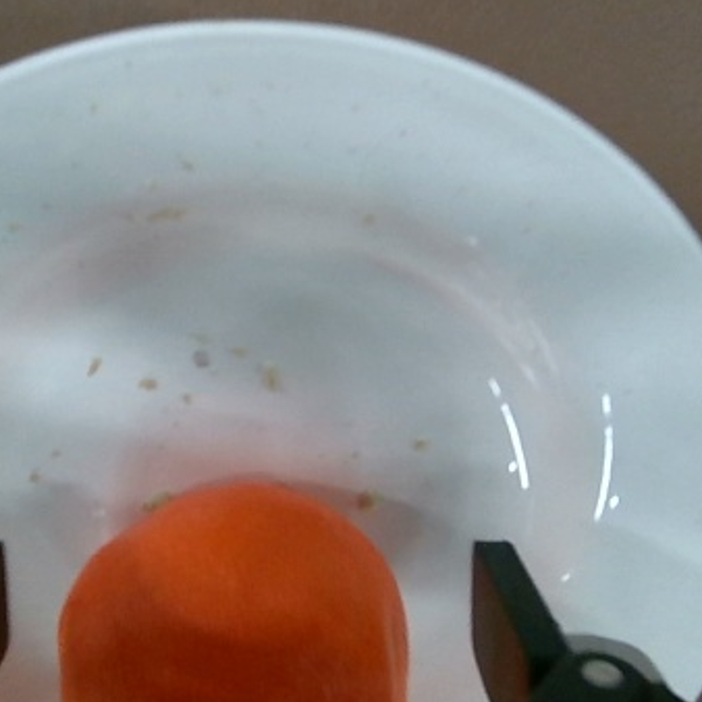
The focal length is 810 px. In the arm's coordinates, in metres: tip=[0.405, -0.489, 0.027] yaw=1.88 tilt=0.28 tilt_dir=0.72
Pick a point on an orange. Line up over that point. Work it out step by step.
Orange: pixel (235, 622)
Going straight down, the gripper lands at: (240, 560)
Gap right in the picture ≈ -0.002 m
Gap up in the picture ≈ 0.007 m (measured parallel to the ground, though from here the point appears below the landing spot)
Picture right, in the arm's axes = (cos(yaw), sin(yaw)) = (cos(1.88), sin(1.88)) = (-0.304, 0.953)
Picture up, in the arm's axes = (-sin(yaw), cos(yaw)) = (-0.953, -0.304)
Move = gap right × picture right + gap up × picture up = -0.002 × (-0.304, 0.953) + 0.007 × (-0.953, -0.304) = (-0.006, -0.004) m
Goal = tip + move = (0.405, -0.489) + (-0.006, -0.004) = (0.399, -0.493) m
Length of the move = √((-0.006)² + (-0.004)²) = 0.007 m
Lined up to begin with (within 0.02 m)? 0.007 < 0.02, so yes
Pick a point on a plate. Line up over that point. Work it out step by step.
Plate: pixel (244, 165)
Going straight down, the gripper lands at: (240, 560)
Gap right in the picture ≈ 0.005 m
Gap up in the picture ≈ 0.077 m
Picture right, in the arm's axes = (cos(yaw), sin(yaw)) = (cos(1.88), sin(1.88)) = (-0.304, 0.953)
Picture up, in the arm's axes = (-sin(yaw), cos(yaw)) = (-0.953, -0.304)
Move = gap right × picture right + gap up × picture up = 0.005 × (-0.304, 0.953) + 0.077 × (-0.953, -0.304) = (-0.075, -0.019) m
Goal = tip + move = (0.405, -0.489) + (-0.075, -0.019) = (0.330, -0.508) m
Length of the move = √((-0.075)² + (-0.019)²) = 0.077 m
Lined up to begin with (within 0.02 m)? 0.077 ≥ 0.02, so no
